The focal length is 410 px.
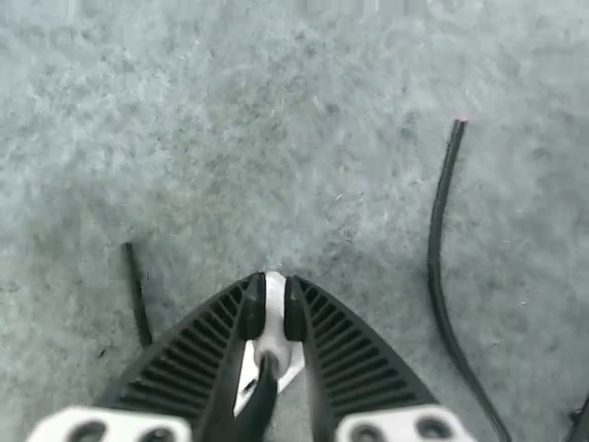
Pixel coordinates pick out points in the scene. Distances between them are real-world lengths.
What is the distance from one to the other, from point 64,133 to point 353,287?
12.9 centimetres

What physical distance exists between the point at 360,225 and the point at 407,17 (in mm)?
83

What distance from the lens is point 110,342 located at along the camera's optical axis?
160mm

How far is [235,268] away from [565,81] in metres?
0.144

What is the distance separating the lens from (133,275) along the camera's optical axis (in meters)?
0.160

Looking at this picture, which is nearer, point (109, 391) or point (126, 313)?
point (109, 391)

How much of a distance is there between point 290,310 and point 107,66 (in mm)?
125

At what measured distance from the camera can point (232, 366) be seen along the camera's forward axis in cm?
9.8

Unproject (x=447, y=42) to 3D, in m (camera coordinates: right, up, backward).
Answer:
(0.055, 0.069, -0.160)

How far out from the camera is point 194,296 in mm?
159

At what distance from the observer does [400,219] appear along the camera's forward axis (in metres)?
0.157

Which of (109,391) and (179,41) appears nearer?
(109,391)

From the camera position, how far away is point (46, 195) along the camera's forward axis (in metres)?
0.164

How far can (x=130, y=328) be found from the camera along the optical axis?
0.523ft

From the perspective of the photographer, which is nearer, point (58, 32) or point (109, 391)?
point (109, 391)

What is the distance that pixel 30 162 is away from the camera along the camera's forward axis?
0.544 feet

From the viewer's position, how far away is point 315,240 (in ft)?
0.517

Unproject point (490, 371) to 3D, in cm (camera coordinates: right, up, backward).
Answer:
(6.8, -5.5, -15.1)

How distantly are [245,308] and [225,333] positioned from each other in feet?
0.035

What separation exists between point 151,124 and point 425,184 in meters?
0.109

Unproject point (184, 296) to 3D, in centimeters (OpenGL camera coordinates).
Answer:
(-4.5, -2.9, -15.9)
